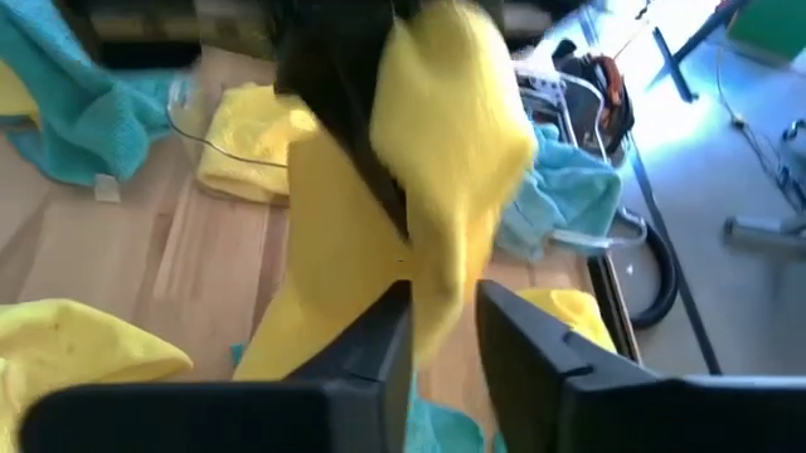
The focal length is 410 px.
Prompt: L/R offset to the teal microfiber towel at (102, 108) from the tips? Reply in plain English.
Response: Something like 11.0 inches left.

Prompt: In this image, is the yellow towel at (451, 136) less than 0.8 inches from the tips of the fingers?
Response: no

Prompt: Along the approach direction, how far must the gripper still advance to reach the teal microfiber towel at (102, 108)? Reply in plain English.
Response: Roughly 10.6 inches.

